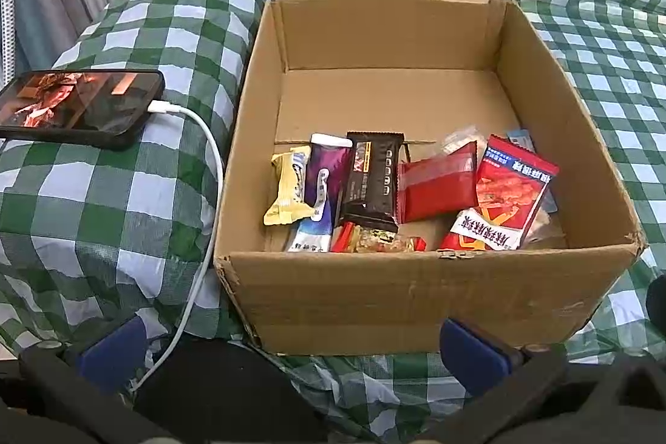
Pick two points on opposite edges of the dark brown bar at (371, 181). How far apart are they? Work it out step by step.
Physical size ≈ 4.5 cm
Opposite edges: (346, 180), (397, 183)
Size in the image = √((397 - 346)² + (183 - 180)²) = 51 px
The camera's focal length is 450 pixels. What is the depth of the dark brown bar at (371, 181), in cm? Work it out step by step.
Depth = focal length · physical size / size in the image = 450 · 4.5 / 51 = 39.7 cm
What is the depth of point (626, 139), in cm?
44.4
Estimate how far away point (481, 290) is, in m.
0.262
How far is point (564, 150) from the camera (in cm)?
34.2
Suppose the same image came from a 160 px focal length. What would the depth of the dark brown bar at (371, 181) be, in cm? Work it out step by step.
Depth = focal length · physical size / size in the image = 160 · 4.5 / 51 = 14.1 cm
